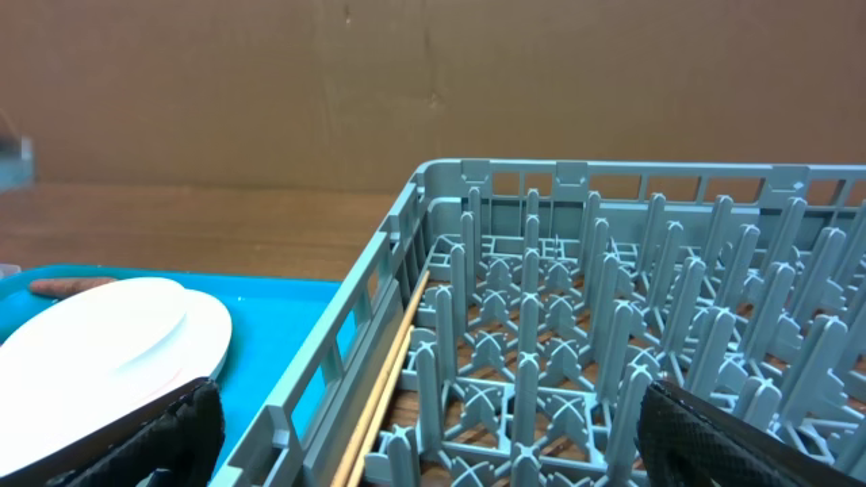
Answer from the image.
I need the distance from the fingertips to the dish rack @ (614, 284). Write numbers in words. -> Twenty-four centimetres
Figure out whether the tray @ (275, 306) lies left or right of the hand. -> Left
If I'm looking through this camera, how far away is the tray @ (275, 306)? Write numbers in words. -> Forty-two centimetres
